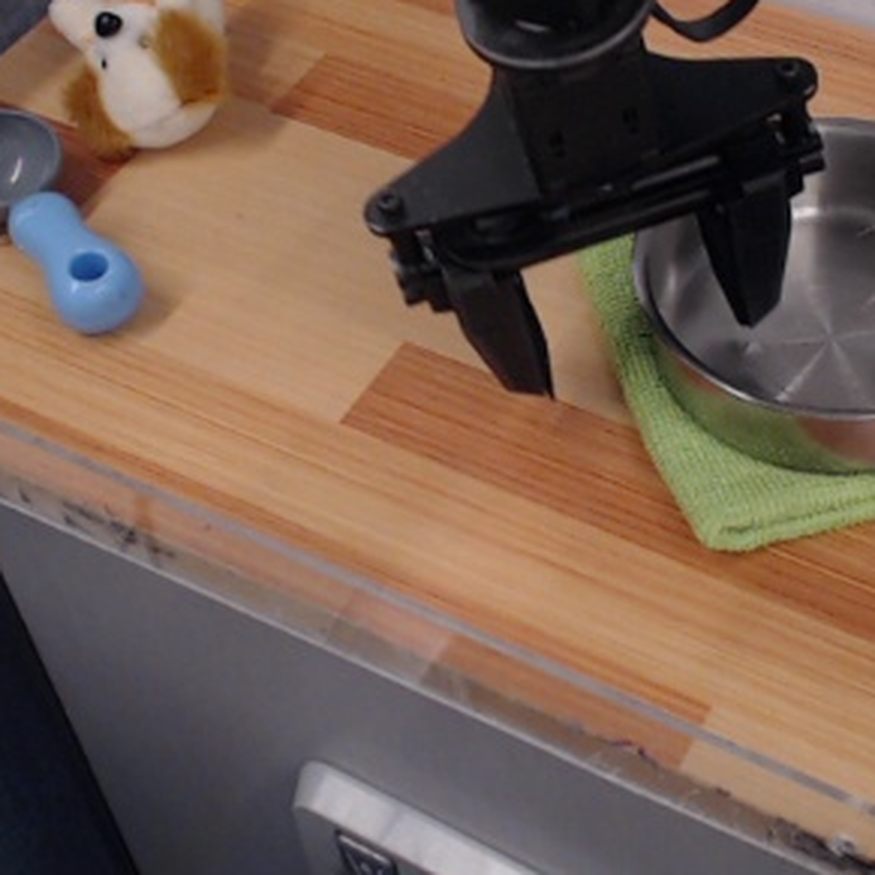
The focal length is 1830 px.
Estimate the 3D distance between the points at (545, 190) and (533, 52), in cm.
4.5
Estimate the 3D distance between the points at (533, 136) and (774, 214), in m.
0.066
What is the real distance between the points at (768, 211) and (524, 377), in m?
0.070
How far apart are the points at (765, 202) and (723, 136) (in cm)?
2.1
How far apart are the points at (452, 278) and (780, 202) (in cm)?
7.5
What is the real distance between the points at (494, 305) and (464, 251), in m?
0.014
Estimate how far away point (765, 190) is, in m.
0.407
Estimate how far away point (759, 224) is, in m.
0.414
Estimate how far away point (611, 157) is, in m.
0.388
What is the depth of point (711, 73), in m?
0.407
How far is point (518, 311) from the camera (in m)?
0.410
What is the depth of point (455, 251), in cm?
40.3
